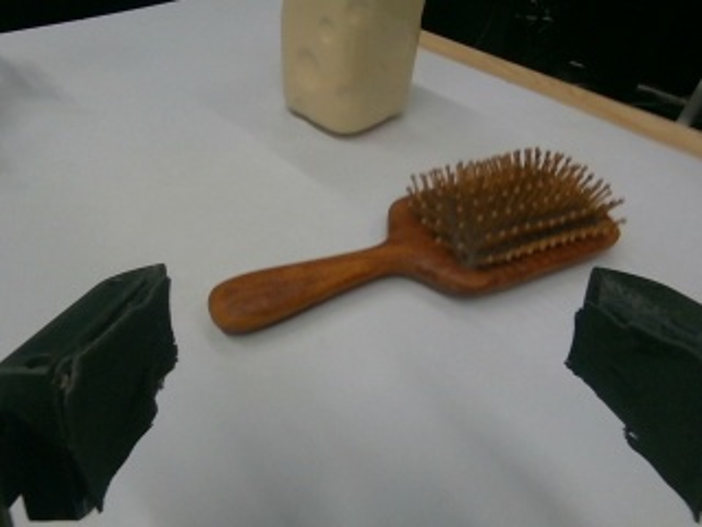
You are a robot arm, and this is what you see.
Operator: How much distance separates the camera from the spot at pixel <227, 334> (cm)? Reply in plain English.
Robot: The camera is separated from the spot at pixel <227, 334> by 22.7 cm.
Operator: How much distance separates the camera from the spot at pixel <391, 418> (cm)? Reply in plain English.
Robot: The camera is separated from the spot at pixel <391, 418> by 20.3 cm.
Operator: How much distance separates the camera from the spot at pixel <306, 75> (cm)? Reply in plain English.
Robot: The camera is separated from the spot at pixel <306, 75> by 34.8 cm.
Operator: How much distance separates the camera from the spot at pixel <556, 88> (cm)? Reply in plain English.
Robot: The camera is separated from the spot at pixel <556, 88> by 49.2 cm.
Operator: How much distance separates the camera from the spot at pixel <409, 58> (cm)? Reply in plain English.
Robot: The camera is separated from the spot at pixel <409, 58> by 35.6 cm.
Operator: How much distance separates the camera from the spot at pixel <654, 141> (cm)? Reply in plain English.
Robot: The camera is separated from the spot at pixel <654, 141> by 43.4 cm.
